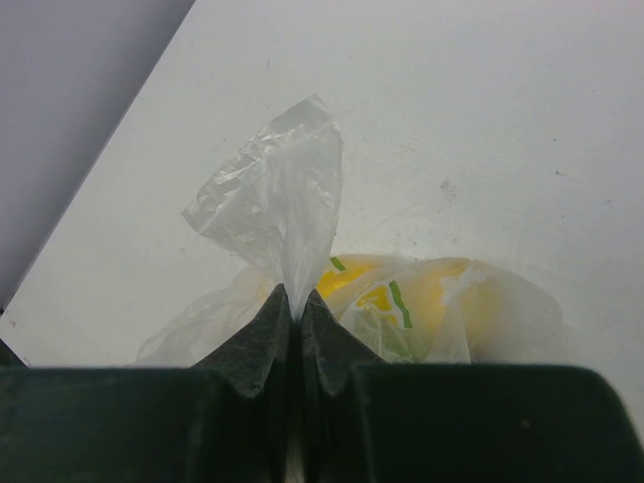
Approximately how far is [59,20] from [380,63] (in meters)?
0.431

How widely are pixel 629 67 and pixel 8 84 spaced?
711mm

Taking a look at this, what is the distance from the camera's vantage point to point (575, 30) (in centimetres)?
45.6

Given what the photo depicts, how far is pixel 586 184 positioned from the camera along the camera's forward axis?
1.350ft

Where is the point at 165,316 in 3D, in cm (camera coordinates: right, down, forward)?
(-18.9, 9.1, 52.0)

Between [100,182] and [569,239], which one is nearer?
[569,239]

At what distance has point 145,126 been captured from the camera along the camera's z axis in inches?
24.55

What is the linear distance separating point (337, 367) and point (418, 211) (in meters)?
0.393

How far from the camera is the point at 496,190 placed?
1.432ft

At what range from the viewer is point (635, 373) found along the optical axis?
1.178 feet

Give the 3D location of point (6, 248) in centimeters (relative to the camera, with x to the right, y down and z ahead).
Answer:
(-46.8, 1.0, 62.2)

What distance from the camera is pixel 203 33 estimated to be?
0.638m

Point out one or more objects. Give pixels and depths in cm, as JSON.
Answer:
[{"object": "plastic bag", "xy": [282, 191], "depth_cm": 14.2}, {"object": "fake fruits", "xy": [444, 287], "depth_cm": 41.6}]

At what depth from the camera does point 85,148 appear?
0.663 metres

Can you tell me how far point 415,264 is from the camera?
1.448 ft

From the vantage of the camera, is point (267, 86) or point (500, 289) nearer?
point (500, 289)

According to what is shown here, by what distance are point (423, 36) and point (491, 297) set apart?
1.023 ft

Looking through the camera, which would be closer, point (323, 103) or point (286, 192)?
point (286, 192)
